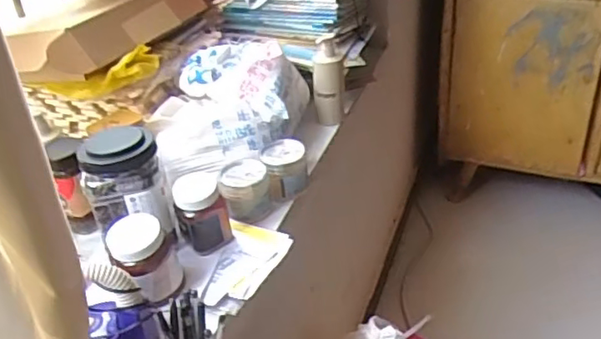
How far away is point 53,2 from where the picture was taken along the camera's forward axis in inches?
50.99

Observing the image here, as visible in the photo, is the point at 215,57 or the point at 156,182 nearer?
the point at 156,182

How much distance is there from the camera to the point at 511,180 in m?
2.23

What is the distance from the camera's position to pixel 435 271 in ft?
7.23

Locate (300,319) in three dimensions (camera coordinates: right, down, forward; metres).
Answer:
(0.001, 0.546, 2.172)

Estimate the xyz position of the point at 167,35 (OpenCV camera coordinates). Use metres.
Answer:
(-0.265, -0.267, 1.181)

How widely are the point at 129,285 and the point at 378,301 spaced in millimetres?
1614

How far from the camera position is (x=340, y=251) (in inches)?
82.84

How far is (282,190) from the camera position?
3.317ft

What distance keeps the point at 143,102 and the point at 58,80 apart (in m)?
0.16

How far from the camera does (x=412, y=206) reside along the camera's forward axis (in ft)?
7.10

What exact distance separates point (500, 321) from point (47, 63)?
1.76 metres

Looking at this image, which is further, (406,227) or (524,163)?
(406,227)

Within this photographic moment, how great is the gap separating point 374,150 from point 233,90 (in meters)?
0.88

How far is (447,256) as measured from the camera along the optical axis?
220.7 cm

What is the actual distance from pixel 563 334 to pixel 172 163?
164.8cm

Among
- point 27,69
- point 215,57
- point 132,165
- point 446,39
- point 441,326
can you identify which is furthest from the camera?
point 441,326

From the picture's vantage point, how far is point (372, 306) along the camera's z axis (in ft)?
7.27

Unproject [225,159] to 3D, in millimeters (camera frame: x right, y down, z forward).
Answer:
(-130, -17, 1036)

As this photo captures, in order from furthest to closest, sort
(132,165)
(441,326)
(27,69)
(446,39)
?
(441,326)
(446,39)
(27,69)
(132,165)

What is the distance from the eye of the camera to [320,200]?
76.97 inches

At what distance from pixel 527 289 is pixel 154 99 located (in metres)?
1.59

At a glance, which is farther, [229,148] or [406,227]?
[406,227]
